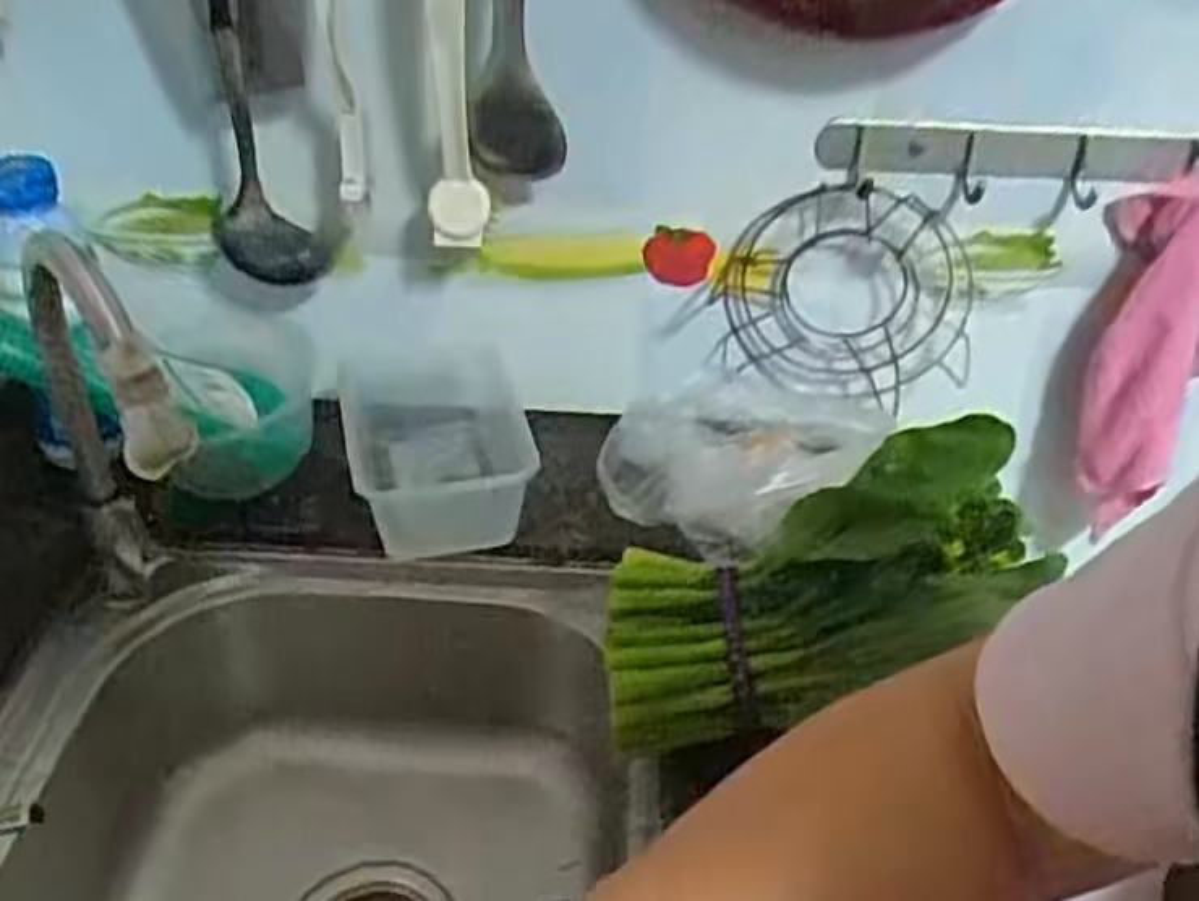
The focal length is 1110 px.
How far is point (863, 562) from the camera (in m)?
0.543
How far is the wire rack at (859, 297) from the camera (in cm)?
85.4
